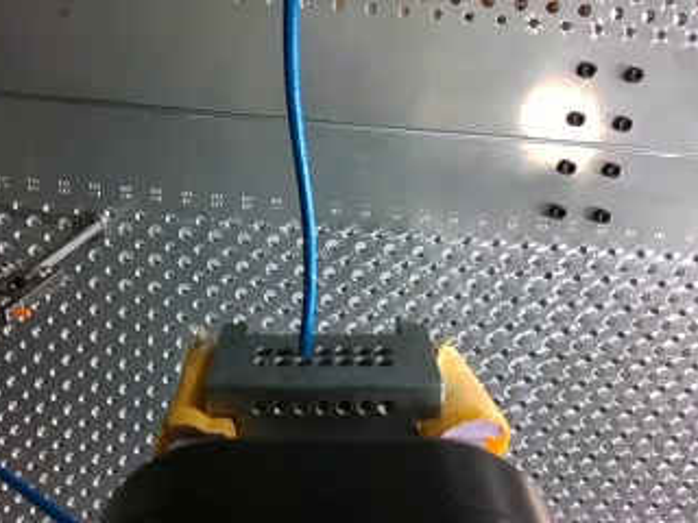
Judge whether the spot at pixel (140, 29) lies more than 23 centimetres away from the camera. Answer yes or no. Yes.
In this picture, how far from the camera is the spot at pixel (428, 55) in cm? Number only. 41.7
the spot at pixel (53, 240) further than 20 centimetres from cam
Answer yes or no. Yes.
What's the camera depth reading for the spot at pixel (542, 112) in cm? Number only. 43.1
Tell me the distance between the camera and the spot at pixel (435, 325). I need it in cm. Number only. 47.0
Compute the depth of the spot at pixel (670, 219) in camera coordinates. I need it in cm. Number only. 45.7
